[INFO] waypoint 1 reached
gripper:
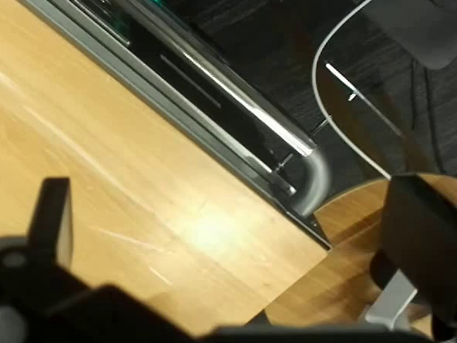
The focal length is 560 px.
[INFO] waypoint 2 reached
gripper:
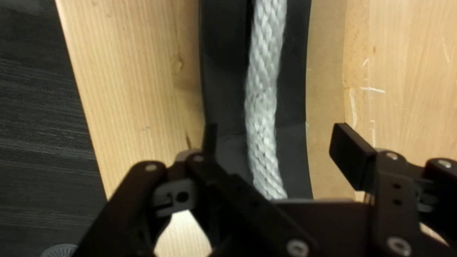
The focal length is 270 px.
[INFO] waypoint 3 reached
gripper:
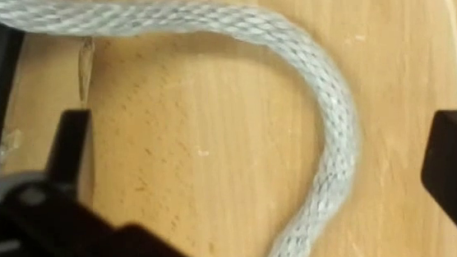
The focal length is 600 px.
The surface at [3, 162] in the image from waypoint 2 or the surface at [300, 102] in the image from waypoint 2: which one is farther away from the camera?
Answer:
The surface at [3, 162] in the image from waypoint 2.
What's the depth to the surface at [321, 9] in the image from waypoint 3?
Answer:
Approximately 32.4 centimetres.
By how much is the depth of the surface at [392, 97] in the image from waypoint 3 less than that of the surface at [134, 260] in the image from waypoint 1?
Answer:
19.0 centimetres.
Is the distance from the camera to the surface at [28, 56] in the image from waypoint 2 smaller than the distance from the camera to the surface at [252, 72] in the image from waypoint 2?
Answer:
No.
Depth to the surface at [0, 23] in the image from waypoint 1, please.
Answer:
Approximately 40.2 centimetres.
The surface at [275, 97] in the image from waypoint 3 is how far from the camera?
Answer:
Approximately 32.7 centimetres.
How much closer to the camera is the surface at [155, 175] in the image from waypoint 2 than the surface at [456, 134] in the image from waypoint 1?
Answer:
149.9 centimetres.
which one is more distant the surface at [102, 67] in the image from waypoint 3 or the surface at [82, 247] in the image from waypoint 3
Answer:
The surface at [102, 67] in the image from waypoint 3.
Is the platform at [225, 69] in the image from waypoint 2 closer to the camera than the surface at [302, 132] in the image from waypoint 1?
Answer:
Yes.
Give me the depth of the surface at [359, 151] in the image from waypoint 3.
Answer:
Approximately 32.4 centimetres.
